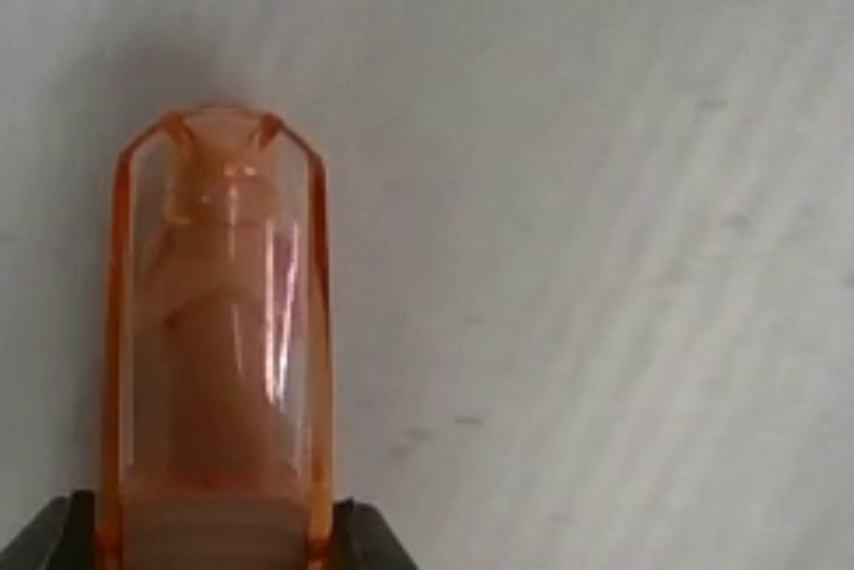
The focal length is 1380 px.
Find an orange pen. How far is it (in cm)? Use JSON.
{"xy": [215, 512], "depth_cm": 13.5}
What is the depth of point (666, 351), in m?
0.159
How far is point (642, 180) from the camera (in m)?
0.151
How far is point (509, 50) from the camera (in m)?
0.144
